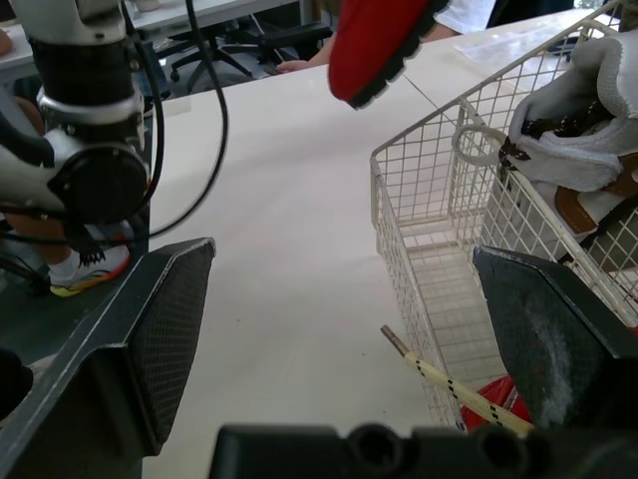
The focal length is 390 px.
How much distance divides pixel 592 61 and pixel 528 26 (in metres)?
0.655

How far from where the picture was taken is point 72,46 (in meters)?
0.241

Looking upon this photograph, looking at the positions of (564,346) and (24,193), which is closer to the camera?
(564,346)

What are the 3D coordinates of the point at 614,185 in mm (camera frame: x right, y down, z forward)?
(150, -25, 193)

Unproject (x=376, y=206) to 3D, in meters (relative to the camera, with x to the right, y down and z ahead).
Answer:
(0.049, -0.025, 0.325)

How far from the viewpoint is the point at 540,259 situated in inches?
3.24

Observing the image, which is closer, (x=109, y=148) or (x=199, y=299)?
(x=199, y=299)

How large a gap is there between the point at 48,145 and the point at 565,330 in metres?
0.316

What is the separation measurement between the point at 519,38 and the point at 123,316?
0.806 meters

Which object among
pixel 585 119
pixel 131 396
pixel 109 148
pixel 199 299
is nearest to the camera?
pixel 131 396

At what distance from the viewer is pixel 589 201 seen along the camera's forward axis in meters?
0.208

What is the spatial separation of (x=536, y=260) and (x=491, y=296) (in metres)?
0.017

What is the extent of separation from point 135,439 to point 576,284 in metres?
0.083

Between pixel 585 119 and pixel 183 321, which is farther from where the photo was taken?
pixel 585 119

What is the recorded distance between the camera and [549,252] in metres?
0.223

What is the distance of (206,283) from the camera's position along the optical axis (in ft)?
0.320

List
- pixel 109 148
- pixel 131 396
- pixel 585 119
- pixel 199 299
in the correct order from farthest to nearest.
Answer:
pixel 109 148 > pixel 585 119 > pixel 199 299 > pixel 131 396

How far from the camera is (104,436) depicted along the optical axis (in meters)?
0.060

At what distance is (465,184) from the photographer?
0.333m

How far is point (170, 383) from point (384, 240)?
272 millimetres

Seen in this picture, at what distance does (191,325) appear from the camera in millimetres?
82

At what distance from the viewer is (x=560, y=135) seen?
20.6cm

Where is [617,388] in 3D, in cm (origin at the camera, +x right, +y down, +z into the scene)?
(4.6, 2.3, 5.9)
